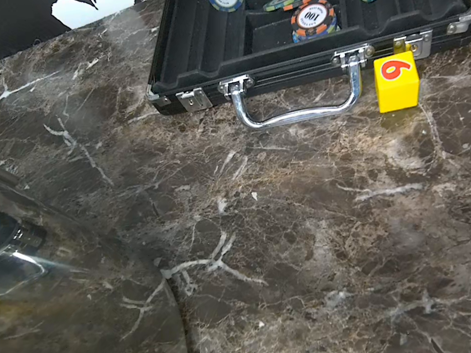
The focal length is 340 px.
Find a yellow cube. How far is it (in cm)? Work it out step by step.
Pixel: (396, 81)
Endpoints: (375, 85), (418, 77)
Apparent span = √((418 − 375)² + (85 − 77)²) = 44 px
True span ≈ 3.0 cm
Depth = focal length × true span ÷ apparent span = 340 × 3.0 ÷ 44 = 23.2 cm
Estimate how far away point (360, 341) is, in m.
0.21
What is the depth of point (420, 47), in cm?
25.4
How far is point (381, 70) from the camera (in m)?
0.25
